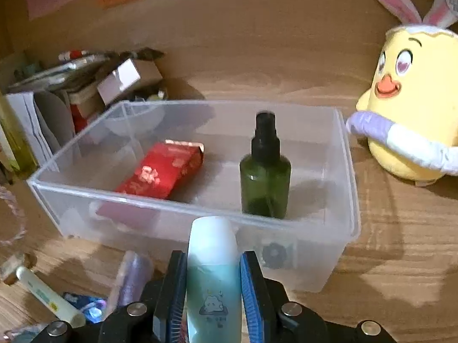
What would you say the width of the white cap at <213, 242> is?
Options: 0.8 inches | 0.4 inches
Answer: 0.8 inches
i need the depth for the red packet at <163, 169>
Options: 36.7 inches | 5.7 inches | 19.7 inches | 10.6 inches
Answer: 10.6 inches
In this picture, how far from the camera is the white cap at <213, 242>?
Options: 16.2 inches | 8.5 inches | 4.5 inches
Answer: 4.5 inches
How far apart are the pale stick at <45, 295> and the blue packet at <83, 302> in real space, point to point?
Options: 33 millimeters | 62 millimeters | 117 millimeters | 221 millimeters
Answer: 33 millimeters
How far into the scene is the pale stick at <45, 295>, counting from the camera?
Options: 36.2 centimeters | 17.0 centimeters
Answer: 17.0 centimeters
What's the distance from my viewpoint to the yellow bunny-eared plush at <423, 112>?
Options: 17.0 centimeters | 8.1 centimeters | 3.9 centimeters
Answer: 17.0 centimeters
